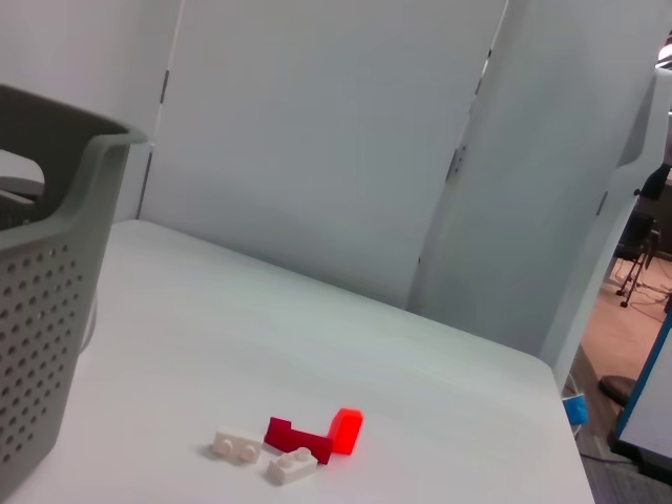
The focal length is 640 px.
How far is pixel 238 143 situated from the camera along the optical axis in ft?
2.823

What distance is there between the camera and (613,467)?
2261 millimetres

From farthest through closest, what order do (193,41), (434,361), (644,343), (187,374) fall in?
(644,343) > (193,41) > (434,361) > (187,374)

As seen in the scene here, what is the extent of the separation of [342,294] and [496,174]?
261 mm

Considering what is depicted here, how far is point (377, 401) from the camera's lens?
567 millimetres

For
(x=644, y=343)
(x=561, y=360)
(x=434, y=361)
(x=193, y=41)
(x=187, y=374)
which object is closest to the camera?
(x=187, y=374)

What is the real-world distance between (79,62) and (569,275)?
0.695m

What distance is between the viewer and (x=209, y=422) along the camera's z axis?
0.458 m

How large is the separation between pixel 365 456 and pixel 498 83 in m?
0.541

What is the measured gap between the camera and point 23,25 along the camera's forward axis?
1.925 ft

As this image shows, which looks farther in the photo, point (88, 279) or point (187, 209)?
point (187, 209)

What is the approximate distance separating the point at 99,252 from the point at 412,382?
0.375m

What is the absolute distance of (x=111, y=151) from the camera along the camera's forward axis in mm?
301

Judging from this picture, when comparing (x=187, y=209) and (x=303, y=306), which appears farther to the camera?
(x=187, y=209)

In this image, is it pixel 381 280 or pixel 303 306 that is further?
pixel 381 280

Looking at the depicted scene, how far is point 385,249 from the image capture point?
87.5cm

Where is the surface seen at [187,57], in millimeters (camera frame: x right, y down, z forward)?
(-184, -260, 839)

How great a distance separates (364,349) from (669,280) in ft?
19.625

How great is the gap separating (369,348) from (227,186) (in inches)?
12.92

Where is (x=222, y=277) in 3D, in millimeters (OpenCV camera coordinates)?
(-128, 25, 766)

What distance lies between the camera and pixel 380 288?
0.890 m

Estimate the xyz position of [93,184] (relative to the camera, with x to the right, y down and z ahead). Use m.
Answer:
(-0.106, -0.033, 0.290)

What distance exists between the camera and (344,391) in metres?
0.567
